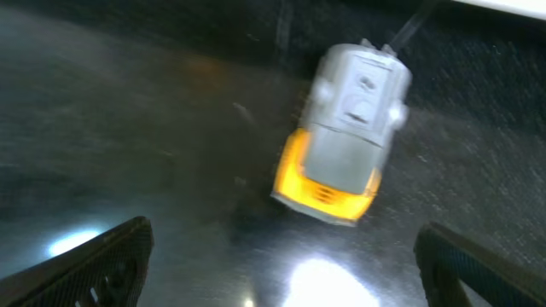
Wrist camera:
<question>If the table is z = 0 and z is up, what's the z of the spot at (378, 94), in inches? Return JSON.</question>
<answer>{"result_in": 2.7}</answer>
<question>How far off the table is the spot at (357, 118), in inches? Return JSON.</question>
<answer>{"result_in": 2.7}</answer>
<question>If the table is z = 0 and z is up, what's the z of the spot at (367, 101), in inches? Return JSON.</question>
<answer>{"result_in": 2.7}</answer>
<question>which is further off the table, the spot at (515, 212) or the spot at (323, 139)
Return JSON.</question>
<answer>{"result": "spot at (323, 139)"}</answer>
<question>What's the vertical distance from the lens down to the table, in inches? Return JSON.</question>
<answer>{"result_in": 8.3}</answer>
